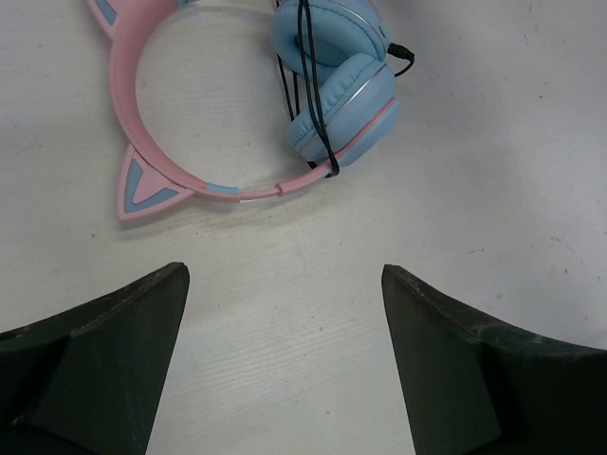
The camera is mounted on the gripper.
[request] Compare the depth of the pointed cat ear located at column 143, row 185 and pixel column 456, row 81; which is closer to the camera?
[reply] the pointed cat ear located at column 143, row 185
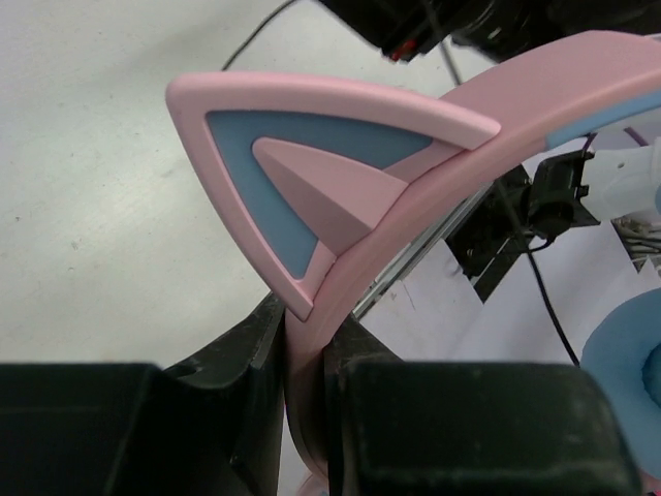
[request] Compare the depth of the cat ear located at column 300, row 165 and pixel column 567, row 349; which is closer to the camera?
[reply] the cat ear located at column 300, row 165
